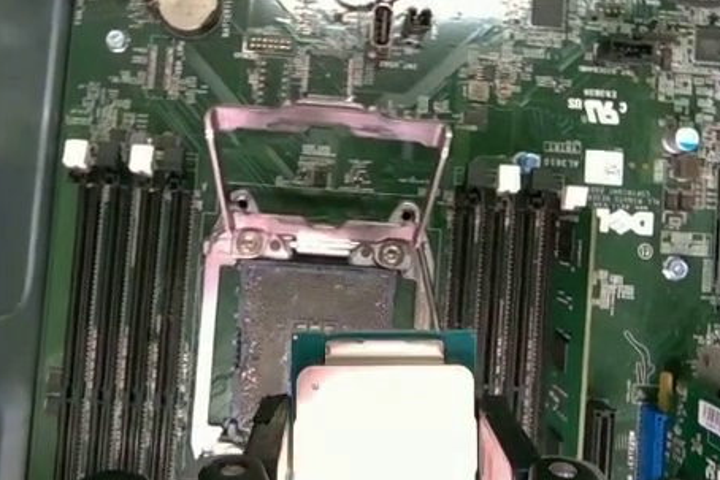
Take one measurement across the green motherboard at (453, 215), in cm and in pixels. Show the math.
Real span ≈ 22.5 cm
Edges: (54, 215), (717, 215)
Span in pixels = 717 - 54 = 663 px
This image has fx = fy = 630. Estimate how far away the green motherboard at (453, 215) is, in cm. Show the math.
Distance from the camera = focal length * real span / span in pixels = 630 * 22.5 / 663 = 21.4 cm
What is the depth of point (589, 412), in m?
0.204
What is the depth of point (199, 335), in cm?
20.8
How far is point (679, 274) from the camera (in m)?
0.213
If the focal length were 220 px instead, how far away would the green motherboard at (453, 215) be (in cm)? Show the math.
Distance from the camera = focal length * real span / span in pixels = 220 * 22.5 / 663 = 7.5 cm
